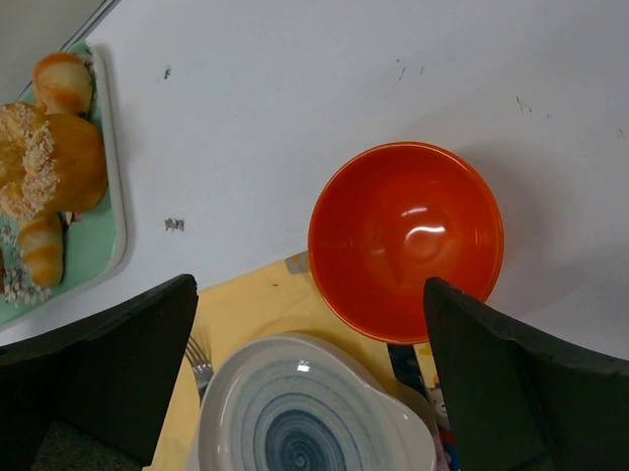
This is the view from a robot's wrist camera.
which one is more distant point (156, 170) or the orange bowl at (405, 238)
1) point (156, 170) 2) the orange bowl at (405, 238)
1) point (156, 170)
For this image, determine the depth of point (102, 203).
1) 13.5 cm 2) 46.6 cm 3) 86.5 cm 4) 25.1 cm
2) 46.6 cm
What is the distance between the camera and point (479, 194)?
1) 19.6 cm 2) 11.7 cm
1) 19.6 cm
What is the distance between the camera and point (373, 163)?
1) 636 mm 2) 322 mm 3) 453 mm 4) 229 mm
4) 229 mm
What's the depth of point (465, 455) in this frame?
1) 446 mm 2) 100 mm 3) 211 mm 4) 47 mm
2) 100 mm
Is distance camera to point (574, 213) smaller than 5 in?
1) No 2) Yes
1) No
